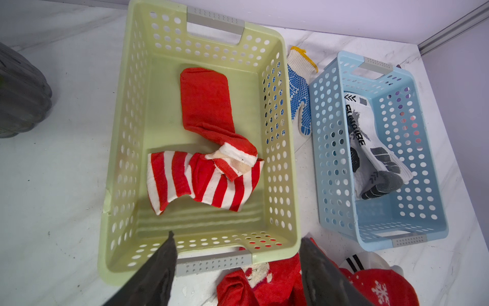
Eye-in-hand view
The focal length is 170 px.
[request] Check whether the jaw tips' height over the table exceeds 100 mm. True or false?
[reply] true
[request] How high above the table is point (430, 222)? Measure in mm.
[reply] 64
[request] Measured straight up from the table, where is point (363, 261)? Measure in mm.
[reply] 21
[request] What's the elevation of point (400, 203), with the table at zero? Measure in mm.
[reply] 21
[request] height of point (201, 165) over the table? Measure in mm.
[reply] 29
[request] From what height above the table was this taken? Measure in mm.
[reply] 278
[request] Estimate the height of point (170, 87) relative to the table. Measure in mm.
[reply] 0
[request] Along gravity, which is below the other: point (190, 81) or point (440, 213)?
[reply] point (190, 81)
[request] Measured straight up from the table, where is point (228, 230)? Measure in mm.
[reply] 0
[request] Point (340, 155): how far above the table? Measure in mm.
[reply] 69
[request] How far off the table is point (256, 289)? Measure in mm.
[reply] 25
